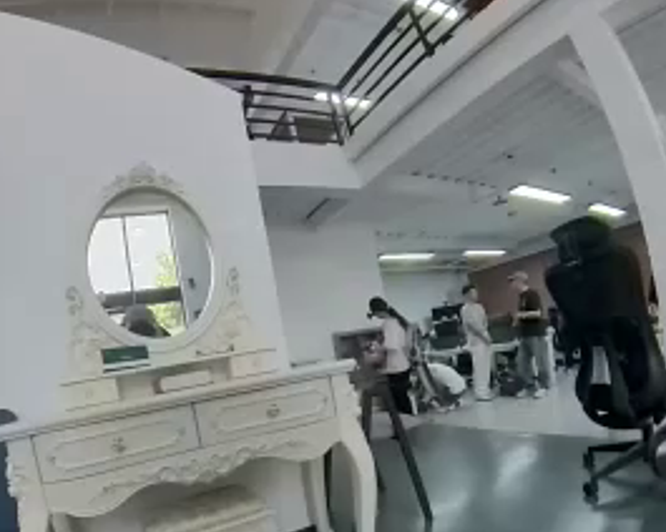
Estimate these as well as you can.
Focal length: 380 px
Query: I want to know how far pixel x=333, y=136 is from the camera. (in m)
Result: 3.64
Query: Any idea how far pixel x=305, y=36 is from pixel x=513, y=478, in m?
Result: 3.45
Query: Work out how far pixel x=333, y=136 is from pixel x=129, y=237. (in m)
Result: 2.81
